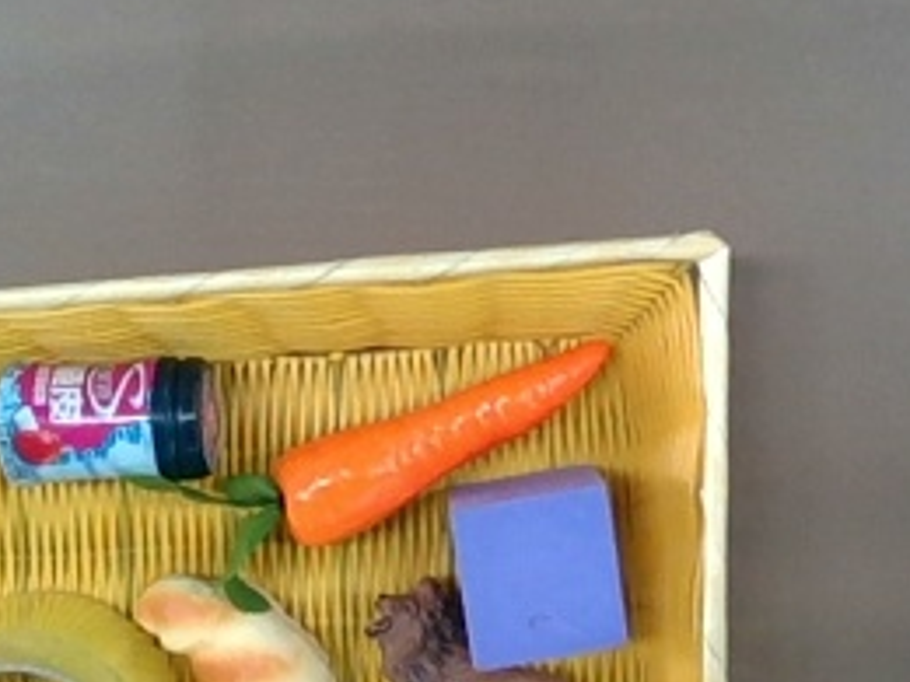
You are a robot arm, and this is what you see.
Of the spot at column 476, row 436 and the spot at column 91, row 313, the spot at column 476, row 436 is lower.
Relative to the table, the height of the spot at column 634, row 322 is two centimetres.
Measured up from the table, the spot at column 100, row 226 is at zero centimetres.
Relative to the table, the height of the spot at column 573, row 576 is six centimetres.
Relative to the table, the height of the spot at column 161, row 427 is five centimetres.
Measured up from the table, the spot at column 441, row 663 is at three centimetres.
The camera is fifty-six centimetres above the table.
